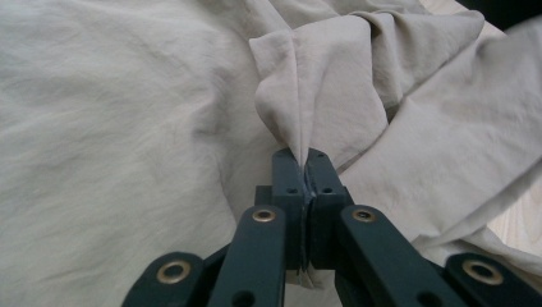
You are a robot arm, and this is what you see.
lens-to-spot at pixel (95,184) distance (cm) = 11.5
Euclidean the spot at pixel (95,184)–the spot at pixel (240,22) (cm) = 14.1
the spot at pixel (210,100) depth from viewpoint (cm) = 14.5
